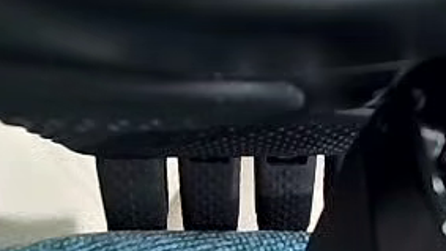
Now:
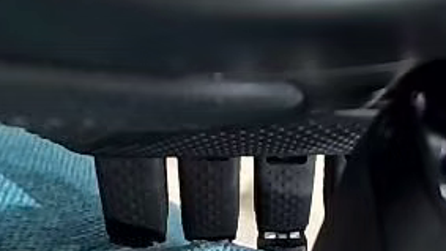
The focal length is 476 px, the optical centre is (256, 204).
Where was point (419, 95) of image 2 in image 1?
on the gripper
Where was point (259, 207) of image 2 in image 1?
on the gripper
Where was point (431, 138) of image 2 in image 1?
on the gripper
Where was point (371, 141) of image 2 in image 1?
on the gripper
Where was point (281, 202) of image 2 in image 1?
on the gripper
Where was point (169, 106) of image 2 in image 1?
on the gripper
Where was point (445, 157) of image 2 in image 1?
on the gripper
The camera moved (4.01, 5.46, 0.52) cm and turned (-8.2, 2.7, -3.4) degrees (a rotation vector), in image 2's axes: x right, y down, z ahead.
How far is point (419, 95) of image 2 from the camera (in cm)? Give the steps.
Match in image 1: it moves with the camera, so can't triangulate
Depth ≈ 6.2 cm
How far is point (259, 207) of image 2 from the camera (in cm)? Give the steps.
Match in image 1: it moves with the camera, so can't triangulate
Depth ≈ 13.0 cm
